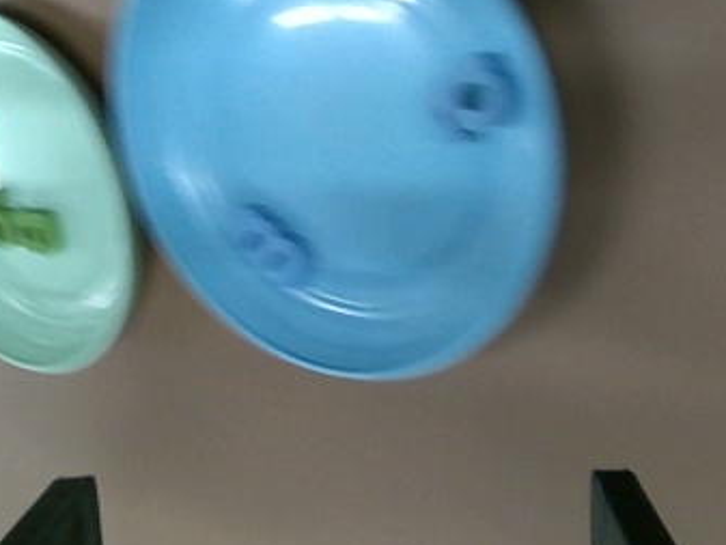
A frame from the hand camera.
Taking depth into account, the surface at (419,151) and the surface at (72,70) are 18.6 cm apart.
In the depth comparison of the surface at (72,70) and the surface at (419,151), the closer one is the surface at (419,151).
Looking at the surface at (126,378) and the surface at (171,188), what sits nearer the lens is the surface at (171,188).
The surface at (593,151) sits 28.5 cm from the camera.
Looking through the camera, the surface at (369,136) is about 32.7 cm away.
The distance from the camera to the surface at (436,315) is 33.9 cm.
